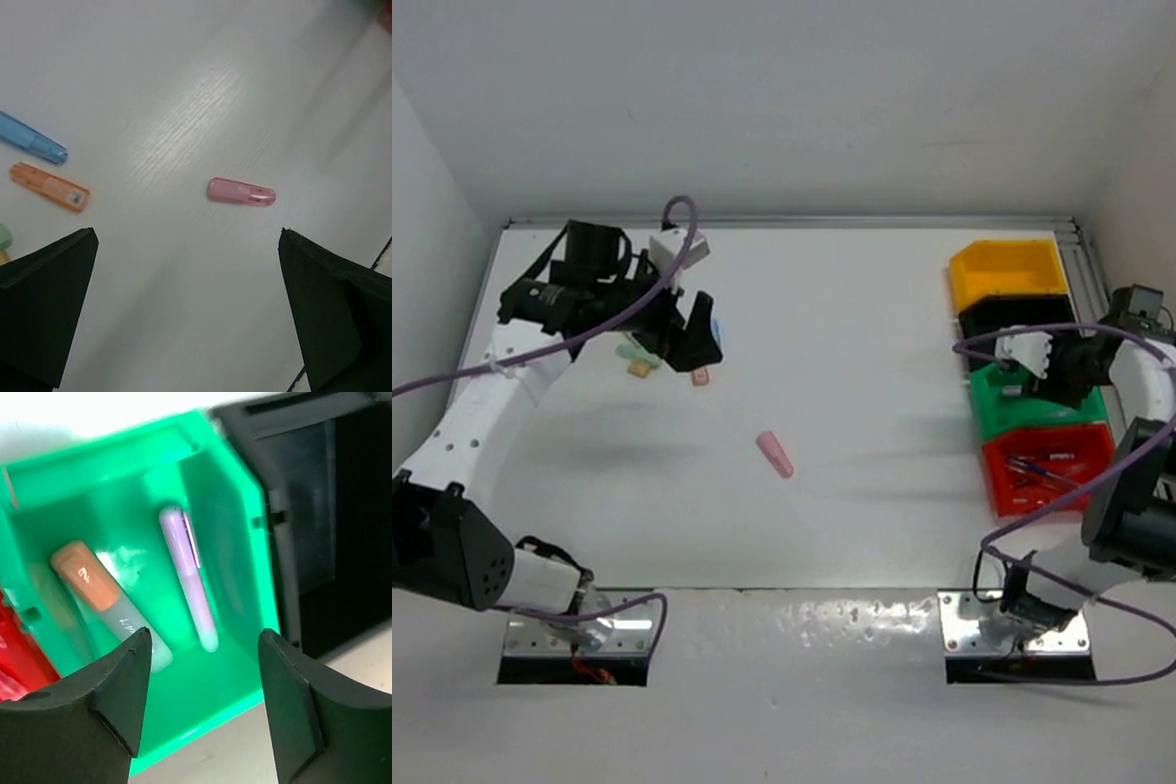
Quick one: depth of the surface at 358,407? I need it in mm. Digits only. 198
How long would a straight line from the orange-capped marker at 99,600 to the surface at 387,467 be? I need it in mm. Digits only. 214
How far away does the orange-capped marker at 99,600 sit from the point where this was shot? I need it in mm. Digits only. 211
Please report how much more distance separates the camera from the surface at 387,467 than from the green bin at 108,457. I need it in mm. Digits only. 52
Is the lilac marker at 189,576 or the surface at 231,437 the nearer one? surface at 231,437
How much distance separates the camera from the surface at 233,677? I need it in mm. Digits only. 228
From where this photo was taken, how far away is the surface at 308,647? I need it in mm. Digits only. 237
